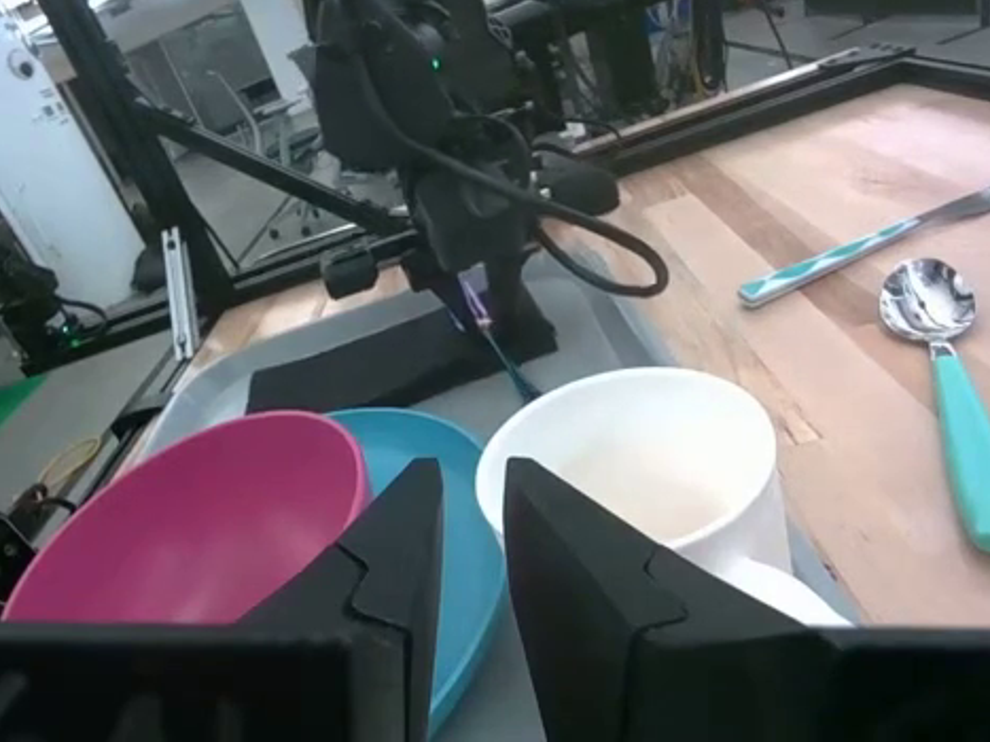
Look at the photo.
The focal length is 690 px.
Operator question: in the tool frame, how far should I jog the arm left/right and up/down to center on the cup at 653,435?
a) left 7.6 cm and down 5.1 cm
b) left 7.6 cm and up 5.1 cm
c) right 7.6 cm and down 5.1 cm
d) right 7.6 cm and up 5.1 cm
c
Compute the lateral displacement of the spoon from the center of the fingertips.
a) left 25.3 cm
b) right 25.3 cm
b
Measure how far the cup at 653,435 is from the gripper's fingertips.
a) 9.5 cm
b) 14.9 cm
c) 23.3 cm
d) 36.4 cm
b
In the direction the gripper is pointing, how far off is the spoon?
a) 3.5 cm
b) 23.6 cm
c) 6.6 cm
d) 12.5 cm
b
